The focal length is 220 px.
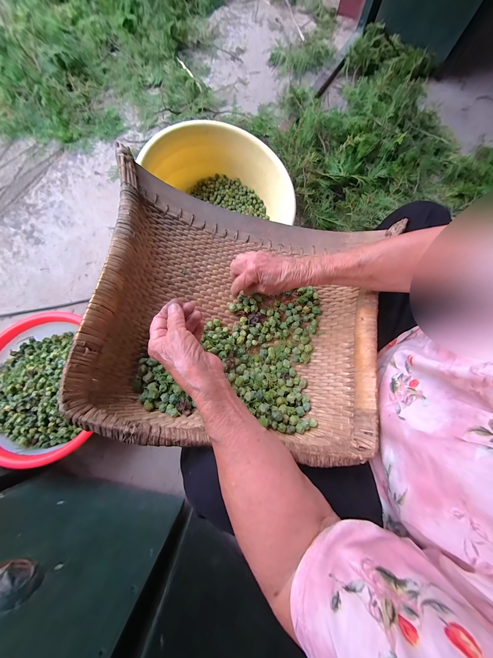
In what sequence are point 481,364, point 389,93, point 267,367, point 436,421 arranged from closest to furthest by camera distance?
point 481,364 < point 436,421 < point 267,367 < point 389,93

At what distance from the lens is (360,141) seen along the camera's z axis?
83.2 centimetres

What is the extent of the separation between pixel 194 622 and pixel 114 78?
1.802 meters

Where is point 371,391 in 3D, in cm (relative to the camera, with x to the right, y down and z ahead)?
(16.7, 8.4, 29.3)

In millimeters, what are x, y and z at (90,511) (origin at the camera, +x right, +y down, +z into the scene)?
(-322, 378, 455)

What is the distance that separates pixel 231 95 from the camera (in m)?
0.949

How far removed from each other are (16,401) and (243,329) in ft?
1.964

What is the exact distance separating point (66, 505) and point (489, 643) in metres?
0.640

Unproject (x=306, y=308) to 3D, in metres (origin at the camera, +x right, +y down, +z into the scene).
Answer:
(0.114, -0.038, 0.417)

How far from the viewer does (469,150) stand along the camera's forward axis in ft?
3.118

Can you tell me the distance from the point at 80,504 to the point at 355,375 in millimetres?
622

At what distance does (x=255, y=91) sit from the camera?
94.8 centimetres

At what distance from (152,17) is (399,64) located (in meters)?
1.168

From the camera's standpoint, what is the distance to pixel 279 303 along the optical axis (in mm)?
422

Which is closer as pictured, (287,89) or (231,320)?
(231,320)

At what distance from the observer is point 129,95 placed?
0.950 metres

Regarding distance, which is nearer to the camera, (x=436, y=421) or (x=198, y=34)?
(x=436, y=421)

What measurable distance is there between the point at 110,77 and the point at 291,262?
141.3 centimetres

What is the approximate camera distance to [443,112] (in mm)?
1027

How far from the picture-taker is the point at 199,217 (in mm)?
432

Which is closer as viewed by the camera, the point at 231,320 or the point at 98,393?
the point at 98,393

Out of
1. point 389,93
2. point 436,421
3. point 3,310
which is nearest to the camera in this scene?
point 436,421

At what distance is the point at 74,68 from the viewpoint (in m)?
0.968
